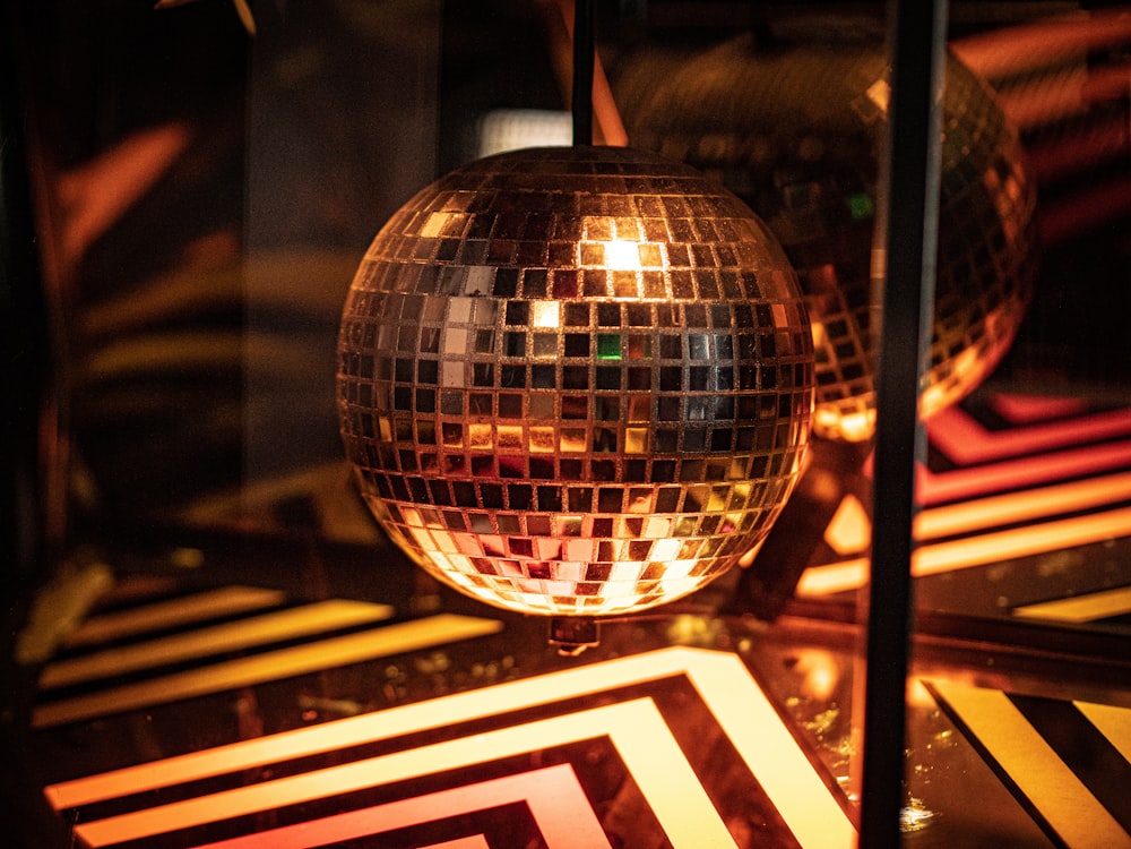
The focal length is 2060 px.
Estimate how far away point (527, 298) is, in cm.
84.7
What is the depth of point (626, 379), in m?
0.84
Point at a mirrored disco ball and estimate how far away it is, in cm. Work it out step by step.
Position in the image: (575, 378)
Opposite edges: (340, 331), (809, 426)
Span in pixels = sqrt((809 - 340)^2 + (426 - 331)^2) = 479 px
Real span: about 20.0 cm
Depth = focal length * real span / span in pixels = 2060 * 20.0 / 479 = 86.0 cm
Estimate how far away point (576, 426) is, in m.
0.84
